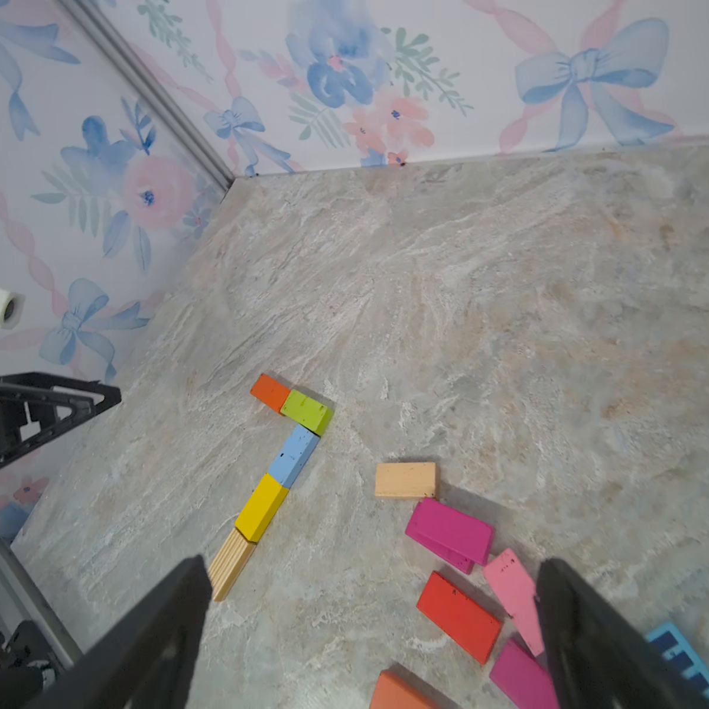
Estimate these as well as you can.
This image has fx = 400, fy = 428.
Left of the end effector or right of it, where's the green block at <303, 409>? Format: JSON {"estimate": "left"}
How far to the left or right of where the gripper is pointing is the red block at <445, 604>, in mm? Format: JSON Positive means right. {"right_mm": 51}
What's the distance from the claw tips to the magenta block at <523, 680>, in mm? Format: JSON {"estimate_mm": 260}
